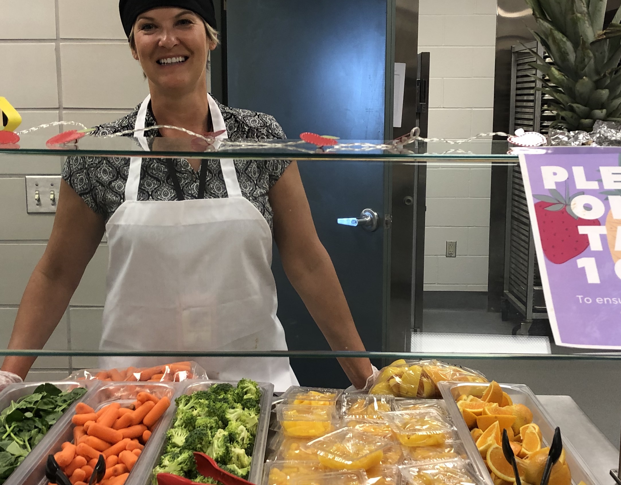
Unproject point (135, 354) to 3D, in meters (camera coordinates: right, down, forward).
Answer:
(-0.25, 0.16, 1.03)

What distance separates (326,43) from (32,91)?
1360 millimetres

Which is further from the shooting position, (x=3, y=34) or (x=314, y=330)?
(x=3, y=34)

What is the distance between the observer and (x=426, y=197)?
1.16 m

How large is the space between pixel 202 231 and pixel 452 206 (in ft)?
1.87

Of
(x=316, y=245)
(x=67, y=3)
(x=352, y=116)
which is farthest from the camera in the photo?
(x=352, y=116)

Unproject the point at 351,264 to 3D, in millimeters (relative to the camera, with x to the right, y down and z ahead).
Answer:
(111, 59, 2007)

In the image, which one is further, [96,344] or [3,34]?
[3,34]

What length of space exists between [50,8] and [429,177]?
2100 millimetres

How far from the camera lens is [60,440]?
1.21m

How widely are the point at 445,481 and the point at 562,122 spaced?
70cm

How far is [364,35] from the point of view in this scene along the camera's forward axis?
3.27m

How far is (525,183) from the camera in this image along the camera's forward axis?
3.44 ft

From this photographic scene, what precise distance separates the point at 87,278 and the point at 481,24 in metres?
5.29

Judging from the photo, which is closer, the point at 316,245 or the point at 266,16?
the point at 316,245

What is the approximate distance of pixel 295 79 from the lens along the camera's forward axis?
3.49 meters

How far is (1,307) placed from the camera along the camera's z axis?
1051mm

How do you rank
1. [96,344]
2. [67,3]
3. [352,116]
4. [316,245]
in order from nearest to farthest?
[96,344]
[316,245]
[67,3]
[352,116]

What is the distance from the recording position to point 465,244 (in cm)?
492

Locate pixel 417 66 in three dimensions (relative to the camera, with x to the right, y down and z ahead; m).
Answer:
(0.59, -0.99, 4.08)

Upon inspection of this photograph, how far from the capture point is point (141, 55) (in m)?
1.85

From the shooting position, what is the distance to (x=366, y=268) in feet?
10.1

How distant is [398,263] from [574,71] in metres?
1.91
